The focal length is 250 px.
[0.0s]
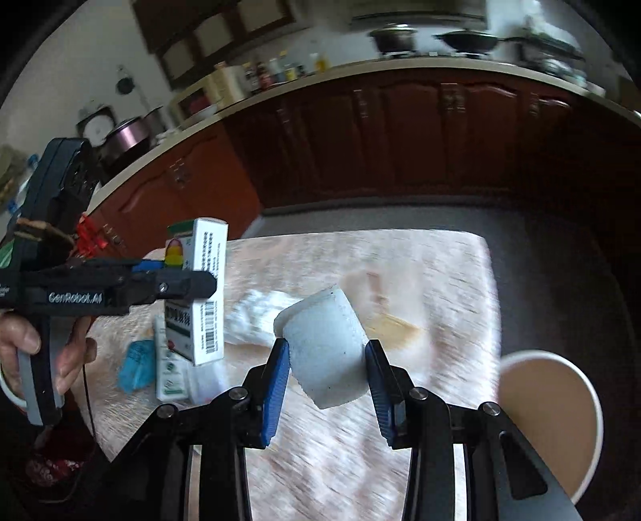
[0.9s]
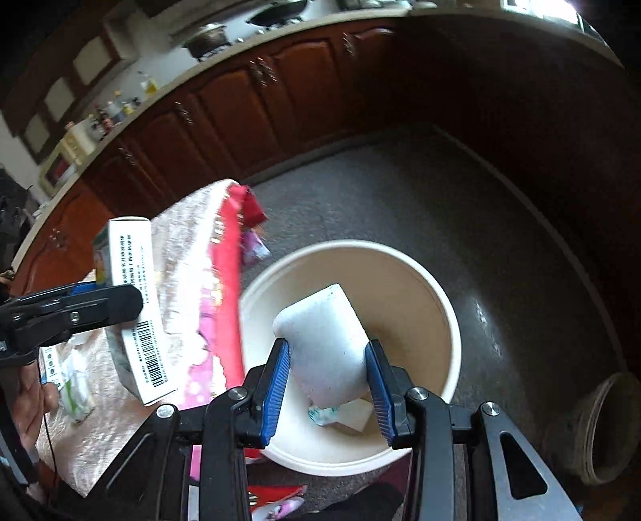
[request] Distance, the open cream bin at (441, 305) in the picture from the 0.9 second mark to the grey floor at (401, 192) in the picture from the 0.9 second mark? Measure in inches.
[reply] Just about 35 in.
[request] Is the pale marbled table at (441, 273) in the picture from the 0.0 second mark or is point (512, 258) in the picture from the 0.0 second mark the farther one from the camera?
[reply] Point (512, 258) in the picture from the 0.0 second mark.
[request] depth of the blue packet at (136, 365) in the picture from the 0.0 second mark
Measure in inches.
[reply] Close to 10 in.
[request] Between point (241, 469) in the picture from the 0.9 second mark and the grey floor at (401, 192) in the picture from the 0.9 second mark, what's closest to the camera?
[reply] Pretty sure it's point (241, 469) in the picture from the 0.9 second mark.
